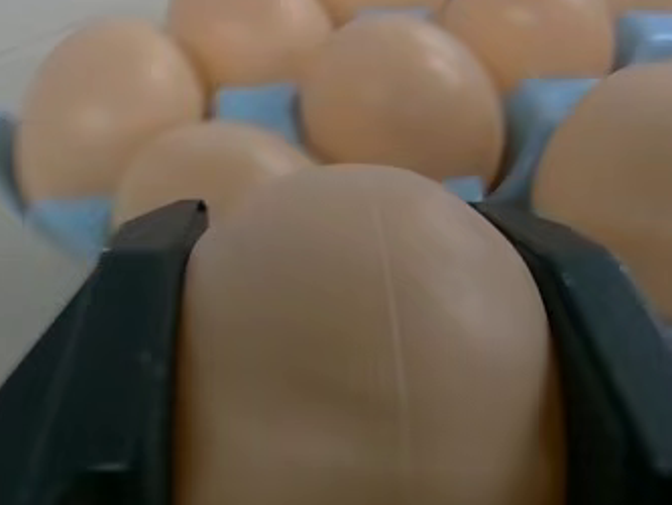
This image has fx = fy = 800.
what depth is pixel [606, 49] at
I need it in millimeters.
184

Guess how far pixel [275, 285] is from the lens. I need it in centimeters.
7.1

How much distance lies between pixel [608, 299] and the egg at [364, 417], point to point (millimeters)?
25

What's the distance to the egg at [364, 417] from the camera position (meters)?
0.066

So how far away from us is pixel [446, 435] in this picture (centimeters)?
6.6

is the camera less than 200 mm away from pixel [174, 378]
Yes.

